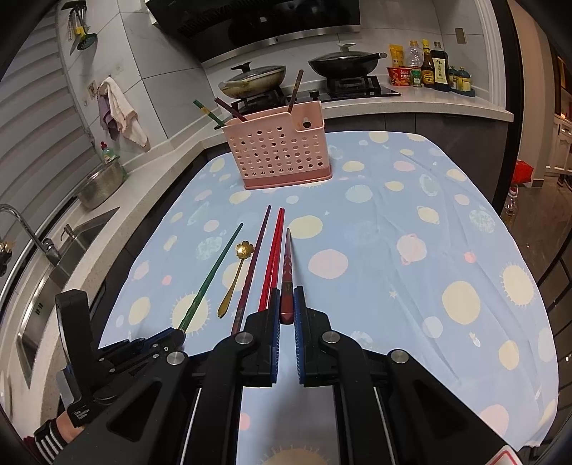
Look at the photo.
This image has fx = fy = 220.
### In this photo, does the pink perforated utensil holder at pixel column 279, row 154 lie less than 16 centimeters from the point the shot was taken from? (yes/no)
no

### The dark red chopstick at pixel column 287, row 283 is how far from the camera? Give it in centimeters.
Its depth is about 13.7 centimeters.

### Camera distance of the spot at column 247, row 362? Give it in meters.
It's roughly 0.068 meters from the lens.

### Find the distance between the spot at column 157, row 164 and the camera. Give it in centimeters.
It's roughly 70.3 centimeters from the lens.

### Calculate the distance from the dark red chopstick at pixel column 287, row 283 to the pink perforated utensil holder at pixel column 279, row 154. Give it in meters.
About 0.310 meters.

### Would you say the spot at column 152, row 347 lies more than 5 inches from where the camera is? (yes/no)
yes

